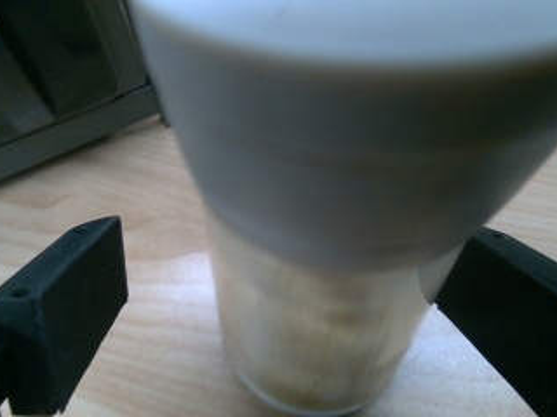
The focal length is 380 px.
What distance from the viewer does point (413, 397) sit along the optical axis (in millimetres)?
140

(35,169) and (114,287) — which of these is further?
(35,169)

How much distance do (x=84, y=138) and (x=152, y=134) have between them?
0.127ft

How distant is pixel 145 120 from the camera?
9.05 inches

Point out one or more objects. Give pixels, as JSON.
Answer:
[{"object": "white-lidded jar", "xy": [314, 330]}]

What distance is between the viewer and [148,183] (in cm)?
19.9

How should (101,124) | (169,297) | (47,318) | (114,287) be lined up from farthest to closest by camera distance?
(101,124)
(169,297)
(114,287)
(47,318)

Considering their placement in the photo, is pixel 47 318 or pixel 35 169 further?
pixel 35 169

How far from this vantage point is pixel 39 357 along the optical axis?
2.38 inches

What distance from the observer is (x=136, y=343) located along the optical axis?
0.148 m

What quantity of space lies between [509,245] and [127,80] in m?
0.178

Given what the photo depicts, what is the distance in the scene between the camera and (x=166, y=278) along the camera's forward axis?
16.5cm

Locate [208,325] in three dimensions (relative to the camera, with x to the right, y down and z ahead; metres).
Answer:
(-0.029, 0.048, 0.153)

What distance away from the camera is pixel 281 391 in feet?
0.394

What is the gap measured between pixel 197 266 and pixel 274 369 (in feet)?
0.234

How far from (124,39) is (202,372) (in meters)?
0.148

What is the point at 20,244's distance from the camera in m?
0.176

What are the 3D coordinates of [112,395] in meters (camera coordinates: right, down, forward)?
(-0.063, 0.070, 0.137)
